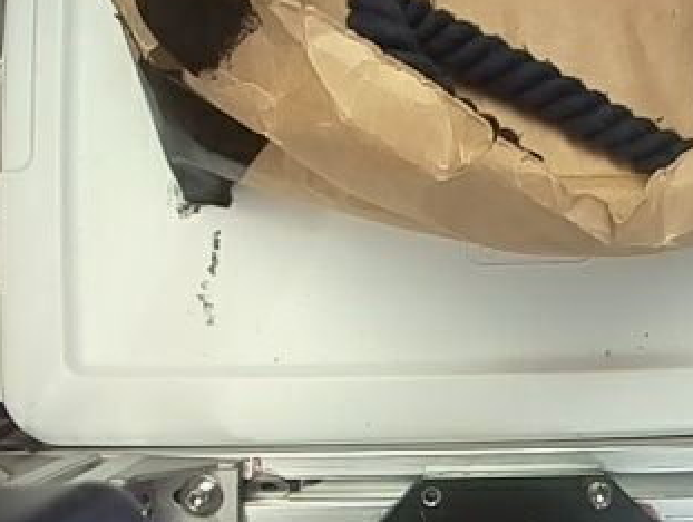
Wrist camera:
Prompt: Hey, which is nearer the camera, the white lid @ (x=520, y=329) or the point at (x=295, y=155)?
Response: The point at (x=295, y=155)

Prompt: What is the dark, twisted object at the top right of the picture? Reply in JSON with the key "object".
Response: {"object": "rope"}

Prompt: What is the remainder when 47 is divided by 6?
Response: The remainder is 5

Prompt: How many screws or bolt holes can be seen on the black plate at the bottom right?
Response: Two

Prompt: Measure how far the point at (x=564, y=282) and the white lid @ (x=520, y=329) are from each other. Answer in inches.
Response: 1 in

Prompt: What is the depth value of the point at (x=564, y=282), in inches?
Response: 11 in

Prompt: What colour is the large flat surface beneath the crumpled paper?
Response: The large flat surface is white.

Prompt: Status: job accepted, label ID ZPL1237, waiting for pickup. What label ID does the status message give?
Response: The label ID is ZPL1237.

